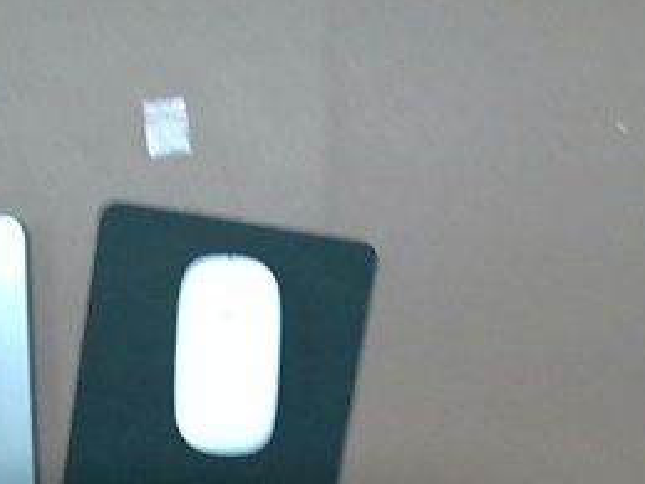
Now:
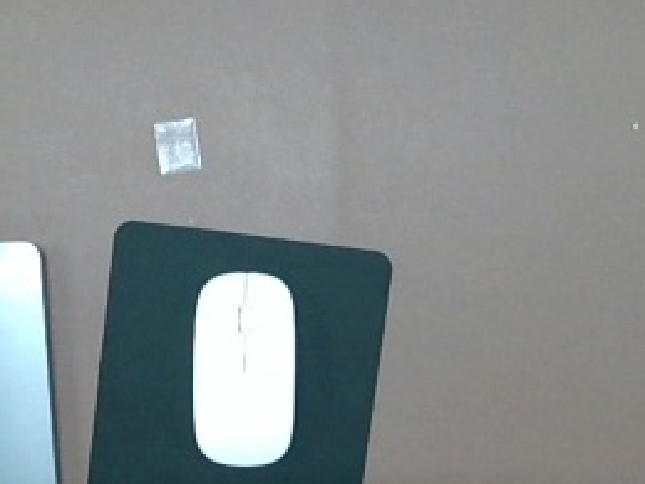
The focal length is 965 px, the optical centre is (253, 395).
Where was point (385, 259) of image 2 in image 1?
[370, 248]
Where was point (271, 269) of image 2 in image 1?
[256, 254]
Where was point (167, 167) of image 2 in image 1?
[155, 148]
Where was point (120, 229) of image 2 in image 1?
[106, 209]
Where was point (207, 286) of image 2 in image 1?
[191, 269]
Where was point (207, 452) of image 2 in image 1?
[186, 436]
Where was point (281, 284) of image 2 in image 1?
[266, 269]
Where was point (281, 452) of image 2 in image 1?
[261, 438]
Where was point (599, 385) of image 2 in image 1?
[576, 381]
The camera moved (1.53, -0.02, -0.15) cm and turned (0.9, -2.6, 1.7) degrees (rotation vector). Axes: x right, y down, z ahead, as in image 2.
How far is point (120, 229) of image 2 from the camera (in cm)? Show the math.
Same point in image 1: (106, 209)
Lens distortion: small
With the camera's turn undone = (106, 209) rotated by (-0.9, 2.6, -1.7) degrees = (146, 229)
Disparity in x = 146 - 120 = 26 px
Pixels from centre = 146 - 253 = -107 px
Depth = (focal length · move right - pixels from centre · move ahead) / disparity = (965 · 1.53 - (-107) · (-0.15)) / 26 = (1476.45 - 16.05) / 26 = 1460.4 / 26 = 56.2 cm
